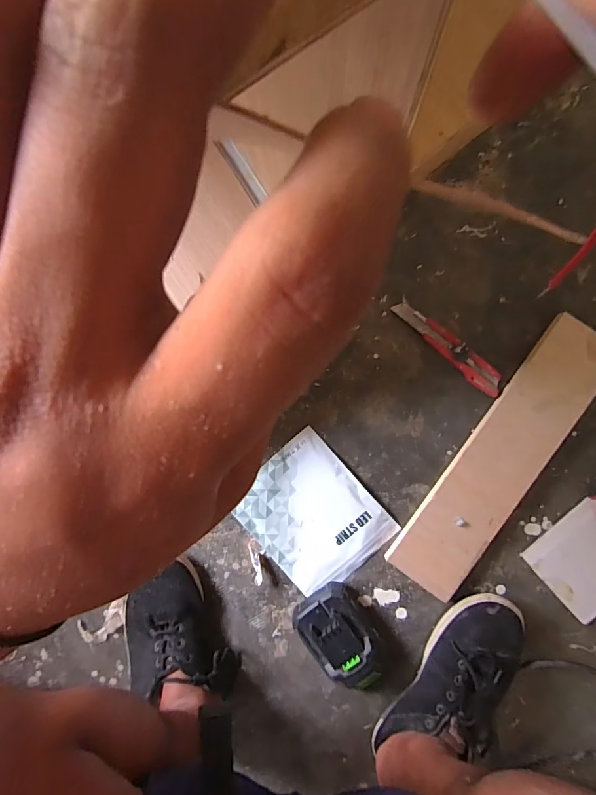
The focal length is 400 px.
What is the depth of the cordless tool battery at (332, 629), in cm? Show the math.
Opposite edges: (313, 593), (372, 684)
Real size ≈ 14.0 cm
Apparent size = sqrt((372 - 313)^2 + (684 - 593)^2) = 108 px
Depth = focal length * real size / apparent size = 400 * 14.0 / 108 = 51.9 cm
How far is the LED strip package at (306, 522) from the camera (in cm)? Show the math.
Opposite edges: (263, 465), (357, 569)
Real size ≈ 19.0 cm
Apparent size = sqrt((357 - 263)^2 + (569 - 465)^2) = 140 px
Depth = focal length * real size / apparent size = 400 * 19.0 / 140 = 54.3 cm
